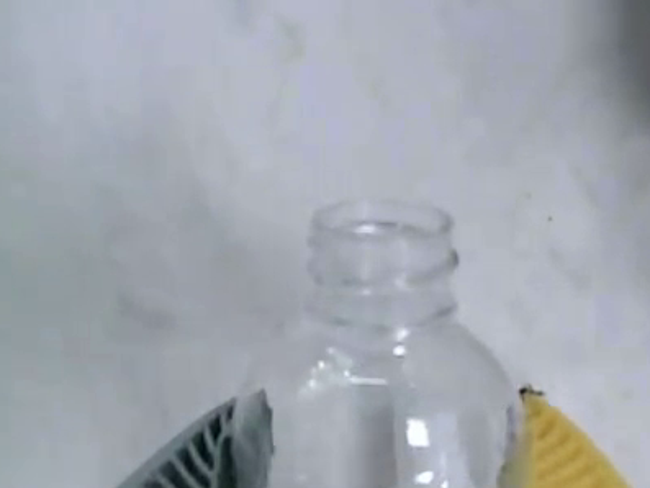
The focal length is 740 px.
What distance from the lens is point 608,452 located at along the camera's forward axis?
183mm

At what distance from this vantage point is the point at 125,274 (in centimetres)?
20.4

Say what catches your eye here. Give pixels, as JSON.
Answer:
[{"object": "uncapped bottle", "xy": [382, 318]}]

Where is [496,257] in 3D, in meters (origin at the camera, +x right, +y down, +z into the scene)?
(0.044, 0.004, 0.188)

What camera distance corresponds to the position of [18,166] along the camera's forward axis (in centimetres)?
20.9

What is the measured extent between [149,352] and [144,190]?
0.145 feet

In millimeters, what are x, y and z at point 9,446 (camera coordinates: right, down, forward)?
(-89, 57, 208)

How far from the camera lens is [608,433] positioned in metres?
0.183

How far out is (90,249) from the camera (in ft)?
0.675

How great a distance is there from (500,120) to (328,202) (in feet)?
0.159

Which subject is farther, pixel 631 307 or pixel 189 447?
pixel 631 307

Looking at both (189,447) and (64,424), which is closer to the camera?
(189,447)

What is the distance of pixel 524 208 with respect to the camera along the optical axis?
187 millimetres

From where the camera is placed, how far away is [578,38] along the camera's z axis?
0.188 meters

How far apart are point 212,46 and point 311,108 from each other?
32mm

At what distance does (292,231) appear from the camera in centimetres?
19.7

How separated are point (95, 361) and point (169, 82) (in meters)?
0.078
